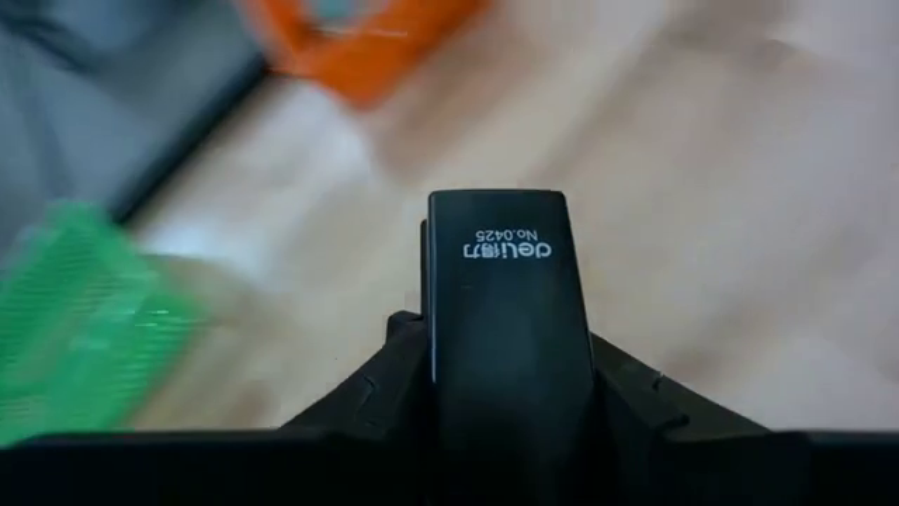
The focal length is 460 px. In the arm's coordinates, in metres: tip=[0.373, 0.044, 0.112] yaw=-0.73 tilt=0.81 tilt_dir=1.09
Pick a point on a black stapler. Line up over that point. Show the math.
Black stapler: pixel (507, 323)
Going straight down, the gripper lands at: (495, 336)
Error right in the picture ≈ 0.007 m
Error up in the picture ≈ -0.006 m (measured in the arm's xy plane; from this camera angle, the point appears above the landing spot)
Picture right, in the arm's axes = (cos(yaw), sin(yaw)) = (cos(-0.73), sin(-0.73)) = (0.745, -0.667)
Picture up, in the arm's axes = (-sin(yaw), cos(yaw)) = (0.667, 0.745)
Move = error right × picture right + error up × picture up = 0.007 × (0.745, -0.667) + (-0.006) × (0.667, 0.745) = (0.001, -0.009) m
New position = tip + move = (0.373, 0.044) + (0.001, -0.009) = (0.374, 0.035) m
Length of the move = √(0.001² + (-0.009)²) = 0.009 m
Already lined up (within 0.02 m)? 0.009 < 0.02, so yes
